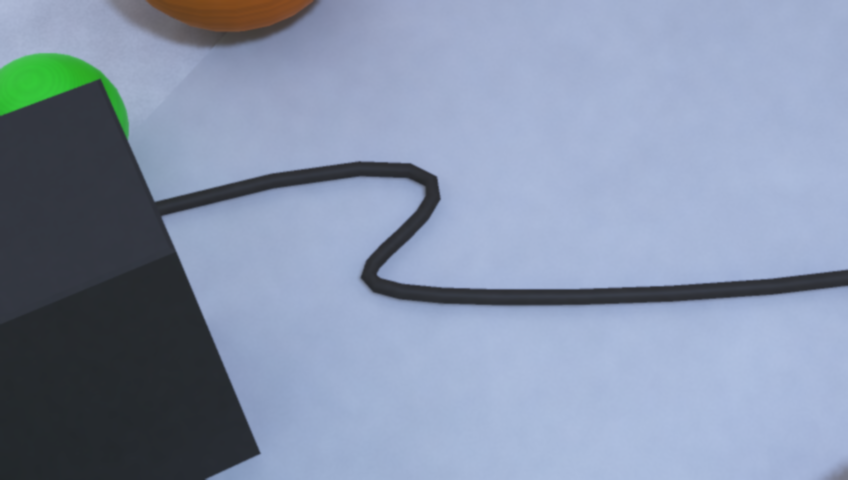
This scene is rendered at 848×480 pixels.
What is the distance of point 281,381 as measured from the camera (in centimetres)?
28.0

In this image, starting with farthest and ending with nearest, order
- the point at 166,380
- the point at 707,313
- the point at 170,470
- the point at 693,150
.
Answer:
1. the point at 693,150
2. the point at 707,313
3. the point at 170,470
4. the point at 166,380

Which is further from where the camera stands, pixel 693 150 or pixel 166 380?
pixel 693 150

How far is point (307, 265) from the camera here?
297mm

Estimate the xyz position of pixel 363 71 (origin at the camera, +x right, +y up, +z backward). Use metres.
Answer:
(-0.018, 0.051, -0.331)

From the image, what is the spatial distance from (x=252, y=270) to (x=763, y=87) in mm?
158

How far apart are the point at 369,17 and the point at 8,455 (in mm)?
181

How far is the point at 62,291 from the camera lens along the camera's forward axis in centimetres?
18.0

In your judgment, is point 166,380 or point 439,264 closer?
point 166,380

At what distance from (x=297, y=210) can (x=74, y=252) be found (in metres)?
0.124

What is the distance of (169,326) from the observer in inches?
7.98

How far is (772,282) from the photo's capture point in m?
0.287

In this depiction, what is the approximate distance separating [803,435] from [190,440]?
5.78 inches

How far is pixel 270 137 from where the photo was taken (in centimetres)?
31.9

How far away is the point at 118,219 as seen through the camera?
0.614 feet

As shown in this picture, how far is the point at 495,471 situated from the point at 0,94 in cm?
15.6

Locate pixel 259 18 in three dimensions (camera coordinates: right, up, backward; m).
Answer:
(-0.047, 0.063, -0.314)

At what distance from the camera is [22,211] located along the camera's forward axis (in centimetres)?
18.8

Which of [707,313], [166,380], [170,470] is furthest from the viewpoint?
[707,313]

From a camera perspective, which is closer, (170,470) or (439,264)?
(170,470)

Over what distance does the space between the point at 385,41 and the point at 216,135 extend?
0.060 meters

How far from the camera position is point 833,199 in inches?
12.00

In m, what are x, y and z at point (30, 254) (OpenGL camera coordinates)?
(-0.066, -0.002, -0.184)
